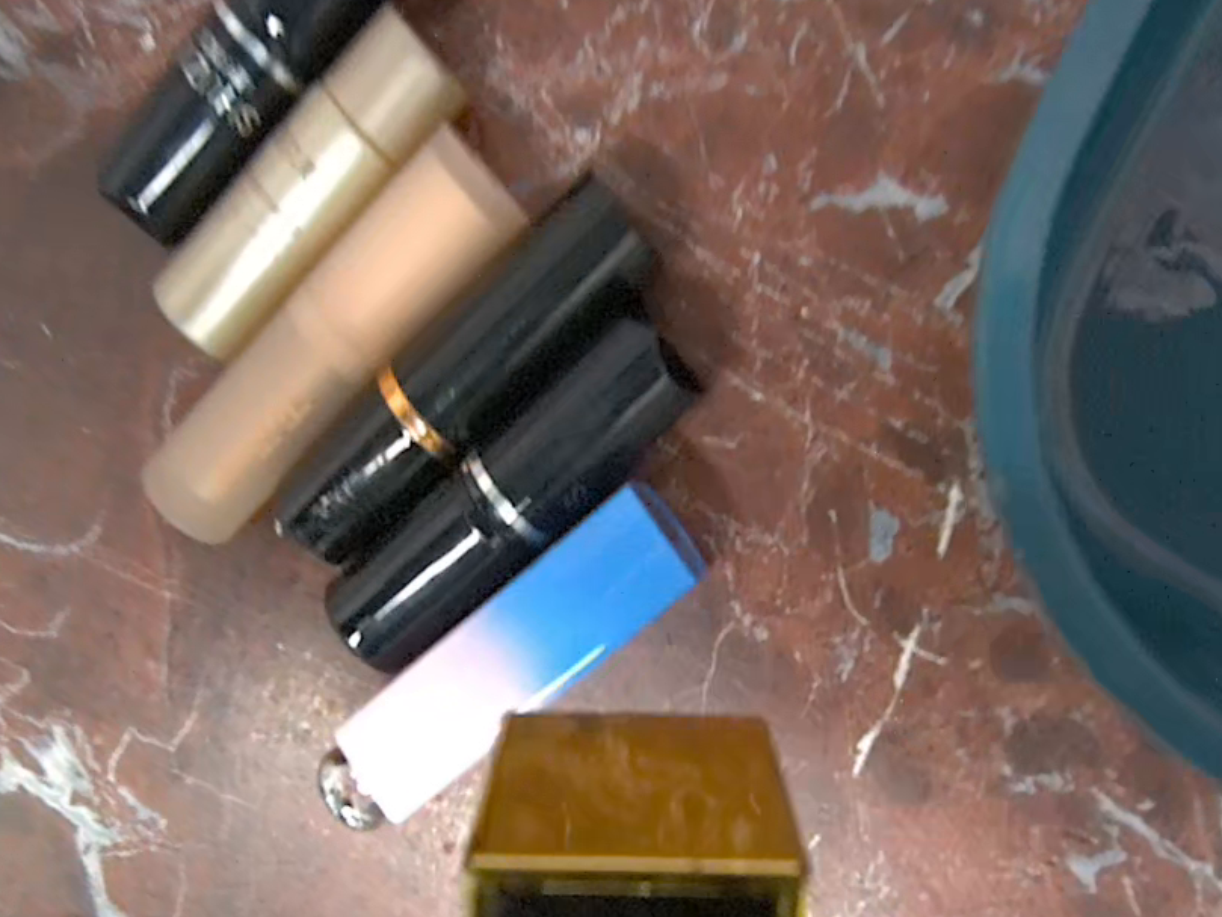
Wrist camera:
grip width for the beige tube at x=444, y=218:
0.7 in
